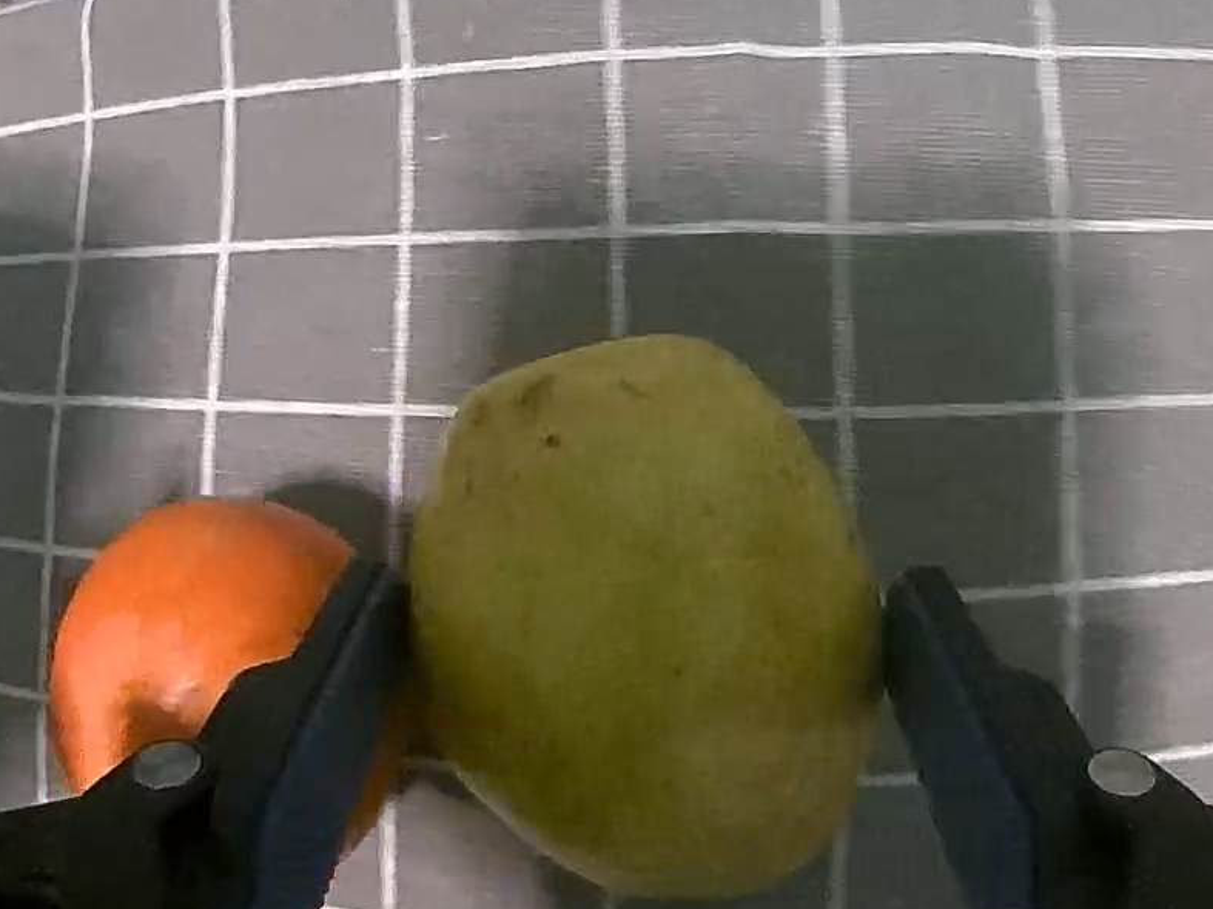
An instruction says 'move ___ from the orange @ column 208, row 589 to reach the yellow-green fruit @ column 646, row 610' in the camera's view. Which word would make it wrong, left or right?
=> left
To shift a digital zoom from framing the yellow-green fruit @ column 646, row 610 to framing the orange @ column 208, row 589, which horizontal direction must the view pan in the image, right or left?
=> left
